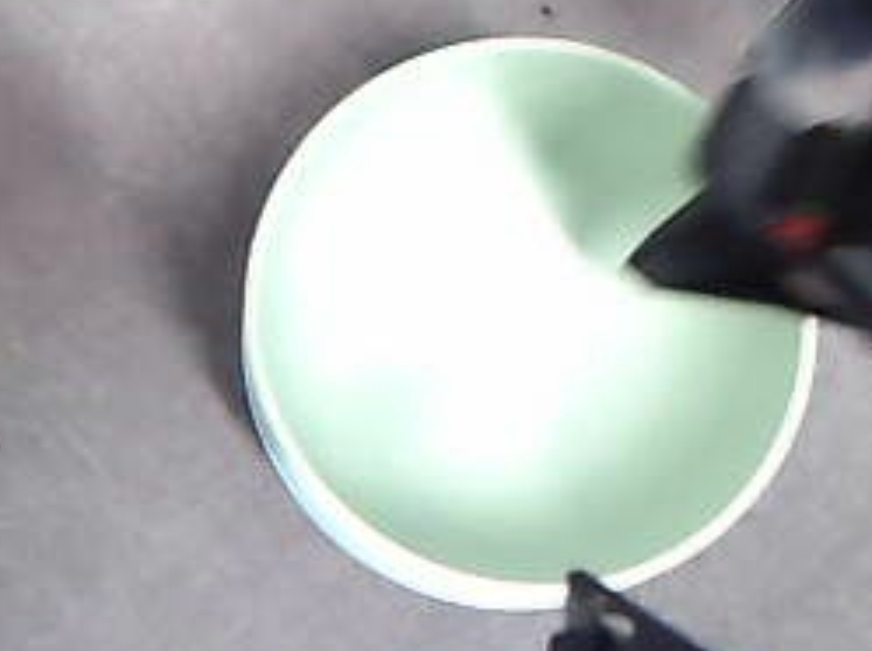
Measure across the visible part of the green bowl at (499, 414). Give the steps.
True size ≈ 15.1 cm
Opposite edges: (388, 76), (637, 582)
Size in the image = √((637 - 388)² + (582 - 76)²) = 564 px
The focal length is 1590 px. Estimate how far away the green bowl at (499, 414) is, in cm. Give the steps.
Depth = focal length × true size / size in the image = 1590 × 15.1 / 564 = 42.6 cm
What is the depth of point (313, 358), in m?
0.444
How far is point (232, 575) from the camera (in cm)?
44.5
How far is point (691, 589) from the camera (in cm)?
45.1
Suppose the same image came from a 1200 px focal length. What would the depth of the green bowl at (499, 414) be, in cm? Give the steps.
Depth = focal length × true size / size in the image = 1200 × 15.1 / 564 = 32.1 cm
